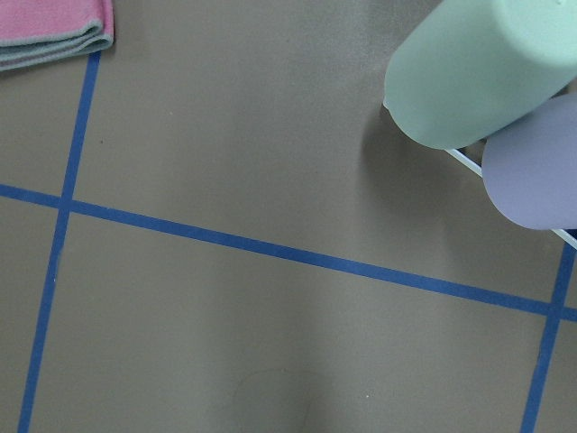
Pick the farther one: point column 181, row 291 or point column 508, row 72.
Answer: point column 181, row 291
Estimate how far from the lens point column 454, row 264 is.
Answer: 32.2 cm
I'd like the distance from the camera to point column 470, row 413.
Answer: 32.3 cm
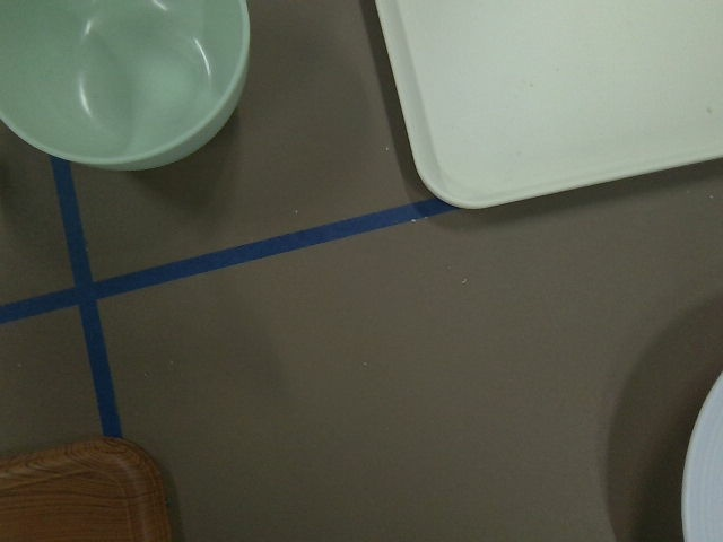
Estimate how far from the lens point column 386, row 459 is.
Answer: 28.5 cm
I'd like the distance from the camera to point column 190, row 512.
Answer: 27.6 cm
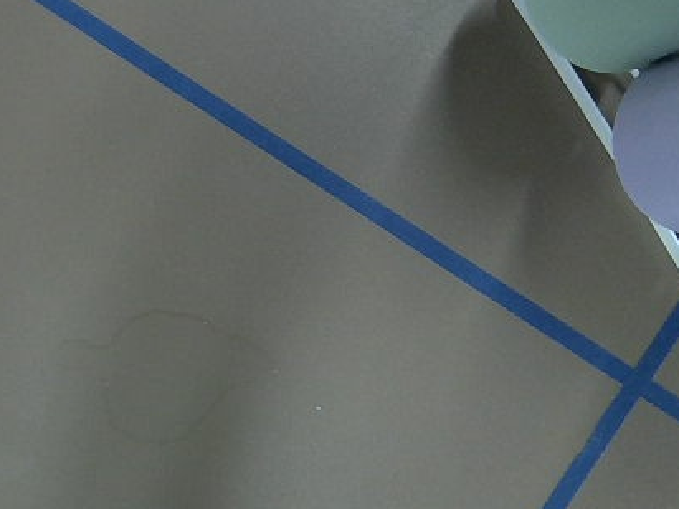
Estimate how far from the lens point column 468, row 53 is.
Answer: 38.4 cm
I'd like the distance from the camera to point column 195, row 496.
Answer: 37.8 cm
